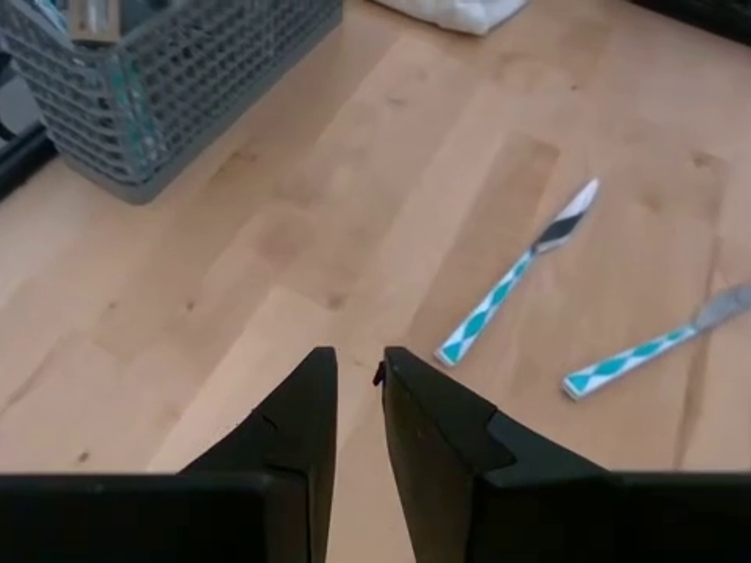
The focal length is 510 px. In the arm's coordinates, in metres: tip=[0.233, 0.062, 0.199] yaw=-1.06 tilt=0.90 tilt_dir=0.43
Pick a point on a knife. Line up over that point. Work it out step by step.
Knife: at (736, 299)
Spot straight below the gripper: (296, 512)
Gap right in the picture ≈ 0.332 m
Gap up in the picture ≈ 0.152 m
Picture right, in the arm's axes = (cos(yaw), sin(yaw)) = (cos(-1.06), sin(-1.06)) = (0.489, -0.872)
Picture up, in the arm's axes = (-sin(yaw), cos(yaw)) = (0.872, 0.489)
Move = gap right · picture right + gap up · picture up = 0.332 · (0.489, -0.872) + 0.152 · (0.872, 0.489) = (0.295, -0.215) m
Target = tip + move = (0.233, 0.062) + (0.295, -0.215) = (0.528, -0.153) m
Distance to move = √(0.295² + (-0.215)²) = 0.365 m
Lined up to begin with (within 0.02 m)? 0.365 ≥ 0.02, so no
